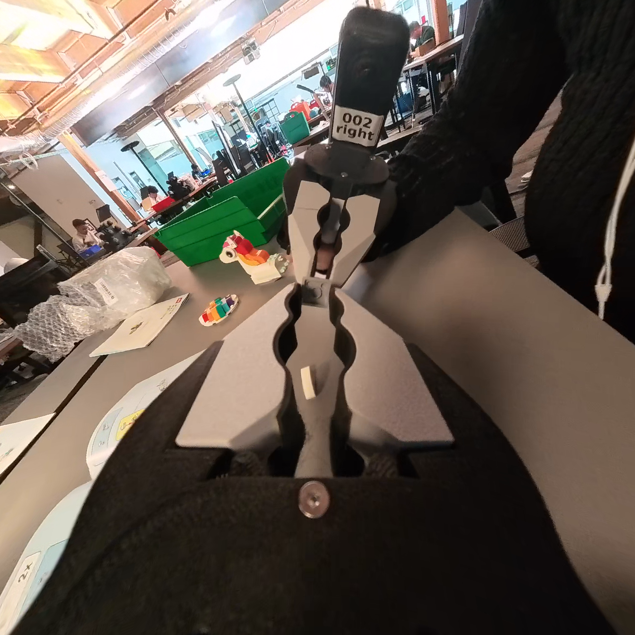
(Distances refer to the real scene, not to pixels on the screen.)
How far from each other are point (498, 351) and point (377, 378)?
0.429 ft

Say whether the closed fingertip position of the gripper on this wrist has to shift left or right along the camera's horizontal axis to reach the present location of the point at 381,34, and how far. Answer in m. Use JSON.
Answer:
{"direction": "right", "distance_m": 0.039}

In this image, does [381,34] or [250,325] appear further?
[381,34]

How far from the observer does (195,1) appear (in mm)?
4023

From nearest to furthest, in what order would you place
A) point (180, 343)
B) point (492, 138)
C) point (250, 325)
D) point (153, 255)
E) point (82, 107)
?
point (250, 325) < point (492, 138) < point (180, 343) < point (153, 255) < point (82, 107)

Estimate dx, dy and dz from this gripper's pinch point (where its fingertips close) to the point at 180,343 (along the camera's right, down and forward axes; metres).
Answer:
(-0.192, 0.052, 0.221)

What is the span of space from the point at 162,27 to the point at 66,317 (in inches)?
243.84

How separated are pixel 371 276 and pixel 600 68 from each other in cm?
20.2

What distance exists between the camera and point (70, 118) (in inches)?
194.14

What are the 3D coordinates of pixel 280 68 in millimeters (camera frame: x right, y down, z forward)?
(-685, -4624, 4950)

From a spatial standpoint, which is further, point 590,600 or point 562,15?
point 562,15

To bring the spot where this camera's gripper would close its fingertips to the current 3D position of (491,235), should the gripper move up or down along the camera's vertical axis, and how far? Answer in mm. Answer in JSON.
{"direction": "up", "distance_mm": 62}

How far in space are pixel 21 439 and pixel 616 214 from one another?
645 mm

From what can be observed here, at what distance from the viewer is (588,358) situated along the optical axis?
0.473 feet

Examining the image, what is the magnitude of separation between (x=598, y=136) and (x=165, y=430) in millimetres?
265

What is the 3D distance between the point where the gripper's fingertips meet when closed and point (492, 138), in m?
0.284

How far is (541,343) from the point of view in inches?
6.34

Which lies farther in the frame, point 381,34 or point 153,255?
point 153,255

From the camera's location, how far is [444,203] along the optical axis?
12.25 inches

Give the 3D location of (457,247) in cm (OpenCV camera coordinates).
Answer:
(13.9, -6.9, 26.4)

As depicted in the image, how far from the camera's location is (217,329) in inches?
14.04

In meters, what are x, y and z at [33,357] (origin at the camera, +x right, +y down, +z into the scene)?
(-1.800, 0.250, 1.687)

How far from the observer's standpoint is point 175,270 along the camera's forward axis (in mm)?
702

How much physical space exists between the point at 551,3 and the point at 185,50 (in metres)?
6.645

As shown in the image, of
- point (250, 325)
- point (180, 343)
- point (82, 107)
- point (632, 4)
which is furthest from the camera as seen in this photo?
point (82, 107)

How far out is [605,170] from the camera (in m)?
0.155

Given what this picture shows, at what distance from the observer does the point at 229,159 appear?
2010mm
